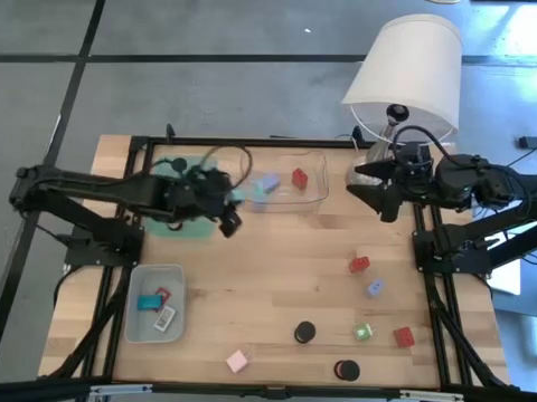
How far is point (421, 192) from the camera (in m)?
0.644
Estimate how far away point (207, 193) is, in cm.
66.7
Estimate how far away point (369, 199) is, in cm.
66.2
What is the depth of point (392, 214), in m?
0.616
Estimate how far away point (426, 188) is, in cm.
64.0
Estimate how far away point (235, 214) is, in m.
0.773
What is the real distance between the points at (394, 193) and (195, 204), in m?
0.352
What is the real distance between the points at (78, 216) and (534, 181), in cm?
93.4
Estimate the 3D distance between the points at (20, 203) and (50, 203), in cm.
6.3
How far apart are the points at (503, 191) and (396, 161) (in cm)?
19.6
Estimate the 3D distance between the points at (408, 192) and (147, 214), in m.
0.489
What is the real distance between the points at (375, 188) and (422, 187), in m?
0.085
